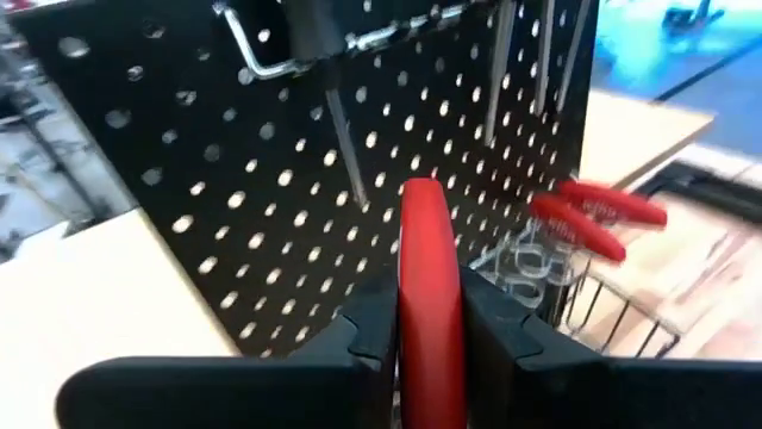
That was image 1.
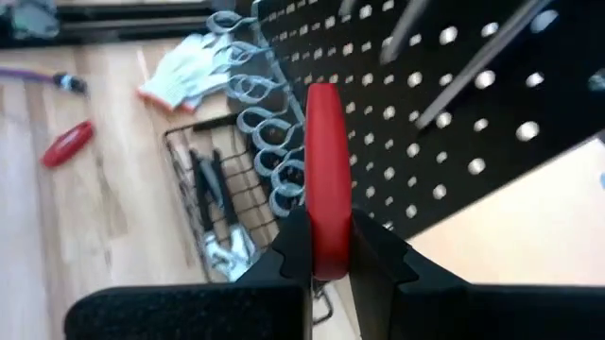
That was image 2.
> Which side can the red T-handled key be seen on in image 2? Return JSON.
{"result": "left"}
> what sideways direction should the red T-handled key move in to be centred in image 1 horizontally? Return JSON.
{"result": "left"}
